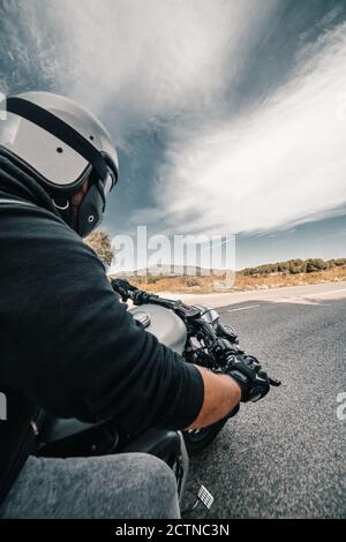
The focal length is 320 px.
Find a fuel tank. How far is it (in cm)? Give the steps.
Position in the image: (162, 325)
Opposite edges: (133, 307), (185, 343)
Size in the image = sqrt((185 - 133)**2 + (343 - 307)**2) = 63 px
Physical size ~ 24.1 cm
Distance from the camera = focal length * physical size / size in the image = 320 * 24.1 / 63 = 122.4 cm
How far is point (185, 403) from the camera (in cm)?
68.4
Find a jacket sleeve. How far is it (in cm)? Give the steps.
Position in the image: (92, 343)
Opposite edges: (21, 257), (173, 428)
Size in the image = sqrt((173 - 21)**2 + (428 - 257)**2) = 229 px
Physical size ~ 42.4 cm
Distance from the camera = focal length * physical size / size in the image = 320 * 42.4 / 229 = 59.2 cm
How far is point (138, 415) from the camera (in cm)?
63.8
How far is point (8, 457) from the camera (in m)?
0.641
